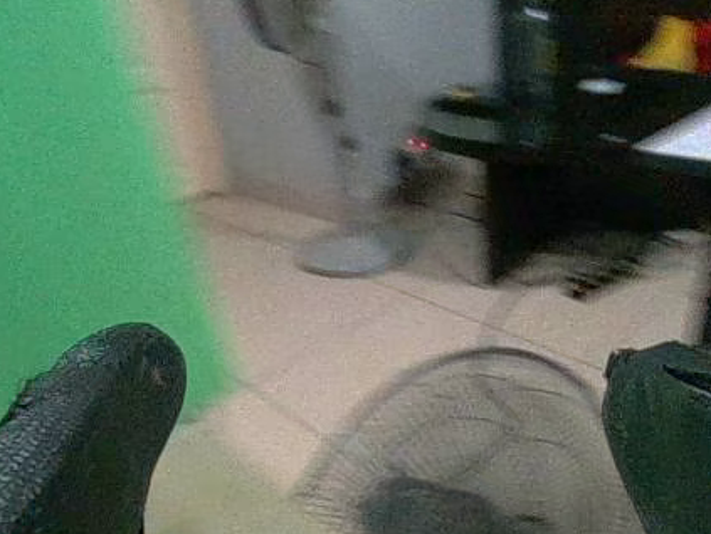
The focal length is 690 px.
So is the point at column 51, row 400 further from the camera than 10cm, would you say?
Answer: No.
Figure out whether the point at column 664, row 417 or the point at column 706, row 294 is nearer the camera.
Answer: The point at column 664, row 417.
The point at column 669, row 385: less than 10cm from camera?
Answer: Yes.
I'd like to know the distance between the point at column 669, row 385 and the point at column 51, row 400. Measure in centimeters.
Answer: 6.9cm.
